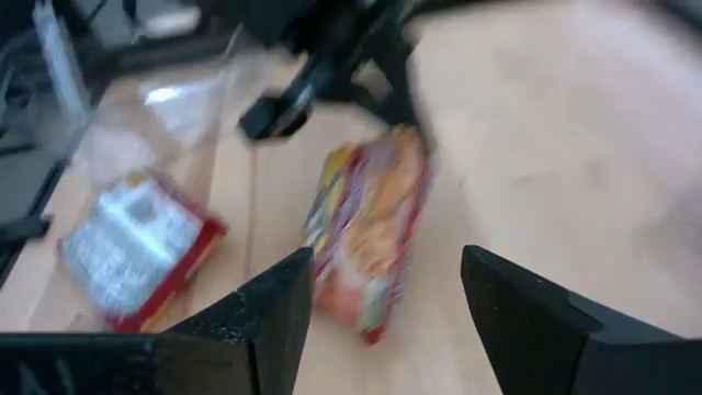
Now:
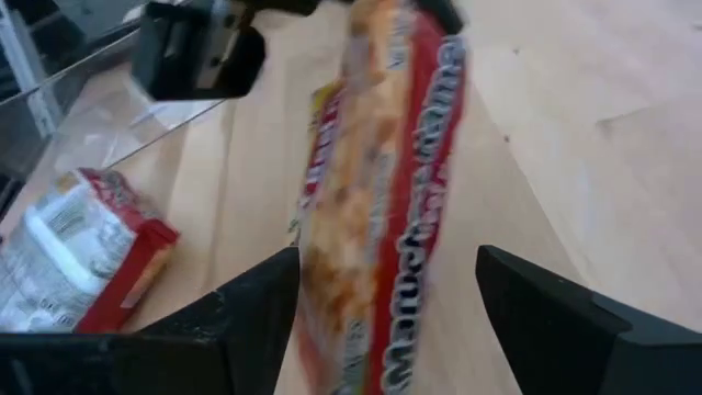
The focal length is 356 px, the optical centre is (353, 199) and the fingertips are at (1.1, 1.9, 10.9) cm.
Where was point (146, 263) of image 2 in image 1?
[204, 248]
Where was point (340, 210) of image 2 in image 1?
[369, 229]
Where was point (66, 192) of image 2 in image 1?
[136, 185]
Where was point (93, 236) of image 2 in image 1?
[165, 223]
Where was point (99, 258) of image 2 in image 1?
[171, 240]
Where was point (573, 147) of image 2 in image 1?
[502, 191]
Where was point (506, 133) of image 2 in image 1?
[462, 174]
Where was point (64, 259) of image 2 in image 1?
[145, 238]
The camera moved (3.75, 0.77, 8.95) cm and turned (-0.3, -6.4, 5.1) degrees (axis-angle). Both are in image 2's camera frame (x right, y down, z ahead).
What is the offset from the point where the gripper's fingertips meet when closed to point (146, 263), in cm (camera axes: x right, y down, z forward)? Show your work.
Same point in image 1: (204, 248)
Lens distortion: small
Corrected for the turn = (204, 248) rotated by (0.3, 6.4, -5.1) degrees = (253, 255)
Shift in x = 253 - 146 = 107 px
Pixels from centre = 253 - 353 = -100 px
Depth = (focal length * move right - pixels from centre * move ahead) / shift = (356 * 3.75 - (-100) * 8.95) / 107 = (1335 - (-895)) / 107 = 2230 / 107 = 20.8 cm
Right of the camera: about -12.2 cm
Down from the camera: about 3.8 cm
Offset = (right, down, depth) - fingertips = (-12.2, 3.8, 20.8) - (1.1, 1.9, 10.9) = (-13.3, 1.9, 9.9) cm
Between the fingers? no
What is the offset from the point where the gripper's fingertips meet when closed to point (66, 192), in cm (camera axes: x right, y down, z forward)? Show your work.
Same point in image 1: (136, 185)
Lens distortion: small
Corrected for the turn = (136, 185) rotated by (0.3, 6.4, -5.1) degrees = (187, 201)
Shift in x = 187 - 66 = 121 px
Pixels from centre = 187 - 353 = -166 px
Depth = (focal length * move right - pixels from centre * move ahead) / shift = (356 * 3.75 - (-166) * 8.95) / 121 = (1335 - (-1485.7)) / 121 = 2820.7 / 121 = 23.3 cm
Right of the camera: about -19.0 cm
Down from the camera: about -0.4 cm
Offset = (right, down, depth) - fingertips = (-19.0, -0.4, 23.3) - (1.1, 1.9, 10.9) = (-20.1, -2.3, 12.4) cm
Between the fingers? no
